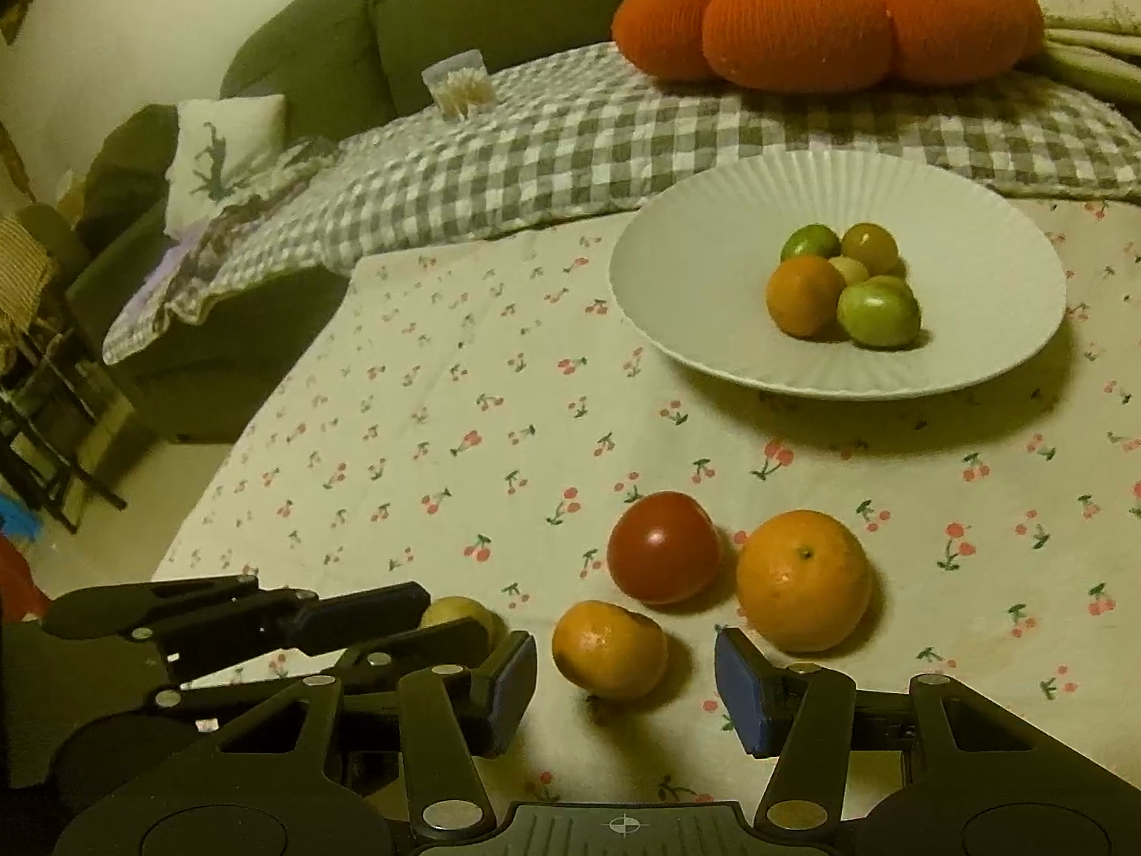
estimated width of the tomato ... 37 millimeters
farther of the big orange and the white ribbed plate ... the white ribbed plate
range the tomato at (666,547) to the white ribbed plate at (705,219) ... 198 millimeters
